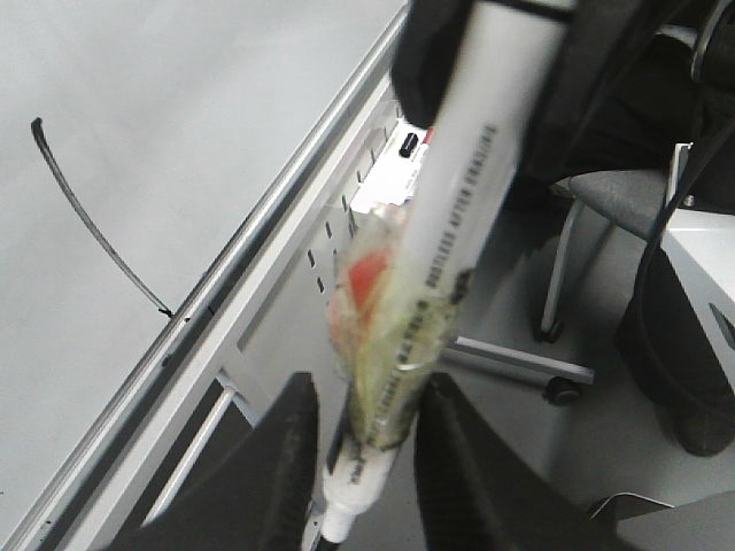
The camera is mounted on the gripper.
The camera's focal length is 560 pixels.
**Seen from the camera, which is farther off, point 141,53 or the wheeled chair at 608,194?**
The wheeled chair at 608,194 is more distant.

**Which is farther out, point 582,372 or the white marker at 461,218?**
Point 582,372 is more distant.

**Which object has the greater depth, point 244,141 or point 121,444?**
Point 244,141 is more distant.

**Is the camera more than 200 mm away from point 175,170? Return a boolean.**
true

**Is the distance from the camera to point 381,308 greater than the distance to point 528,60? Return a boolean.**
true

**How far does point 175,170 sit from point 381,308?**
288 mm or so.

